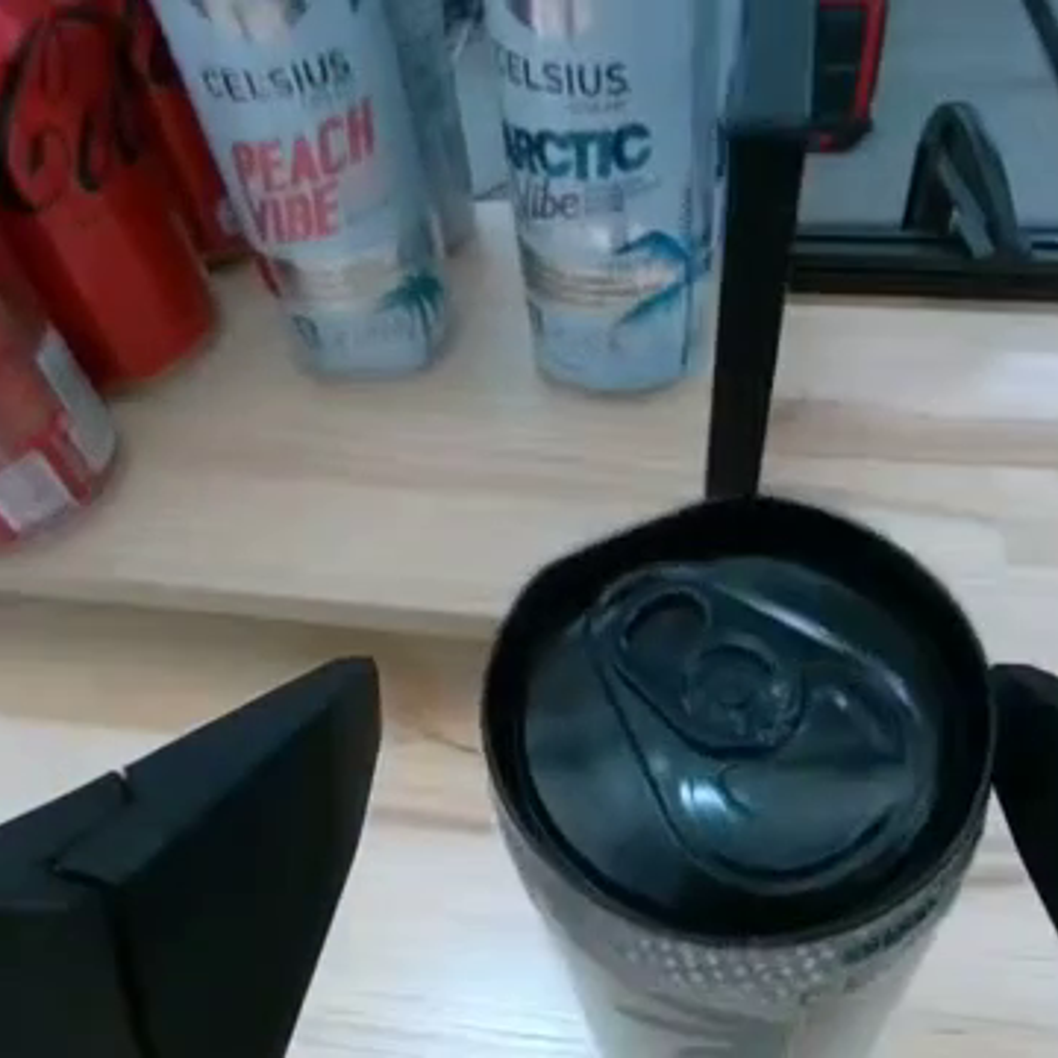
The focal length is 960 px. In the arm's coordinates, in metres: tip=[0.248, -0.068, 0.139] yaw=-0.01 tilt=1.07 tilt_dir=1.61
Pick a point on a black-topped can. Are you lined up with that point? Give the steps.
Black-topped can: at (739, 715)
Where the gripper would land if lowered vertically: (687, 697)
Offset right in the image ≈ 0.005 m
Offset up in the image ≈ -0.007 m
Image right, in the arm's axes = (cos(yaw), sin(yaw)) = (cos(-0.01), sin(-0.01)) = (1.000, -0.010)
Image up, in the arm's axes = (-sin(yaw), cos(yaw)) = (0.010, 1.000)
Move = offset right · image right + offset up · image up = 0.005 · (1.000, -0.010) + (-0.007) · (0.010, 1.000) = (0.005, -0.007) m
New position = tip + move = (0.248, -0.068) + (0.005, -0.007) = (0.253, -0.075) m
Length of the move = √(0.005² + (-0.007)²) = 0.009 m
Lined up (within 0.02 m)? 0.009 < 0.02, so yes
